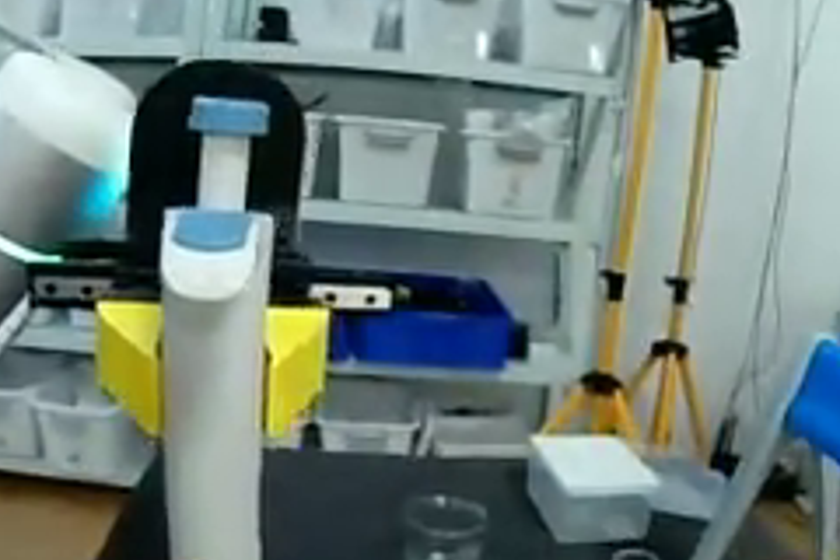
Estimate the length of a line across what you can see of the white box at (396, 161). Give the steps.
Real span ≈ 25.3 cm
Edge pixels: (341, 161), (435, 161)
Span in pixels = 435 − 341 = 94 px
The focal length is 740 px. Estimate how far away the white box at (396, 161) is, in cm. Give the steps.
Distance from the camera = focal length × real span ÷ span in pixels = 740 × 25.3 ÷ 94 = 199.2 cm
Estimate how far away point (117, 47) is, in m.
1.740
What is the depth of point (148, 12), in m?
1.866
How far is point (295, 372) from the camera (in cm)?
18.5
